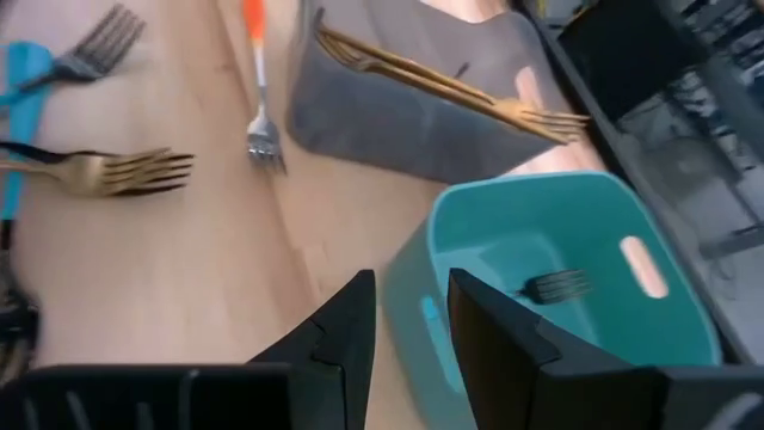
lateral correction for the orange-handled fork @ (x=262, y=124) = left
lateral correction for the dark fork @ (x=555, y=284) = right
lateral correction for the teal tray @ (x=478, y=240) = right
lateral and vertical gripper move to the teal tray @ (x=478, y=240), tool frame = right 6 cm, down 7 cm
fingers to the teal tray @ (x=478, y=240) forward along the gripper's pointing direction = 18 cm
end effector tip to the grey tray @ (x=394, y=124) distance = 17 cm
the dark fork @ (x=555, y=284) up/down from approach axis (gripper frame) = down 10 cm
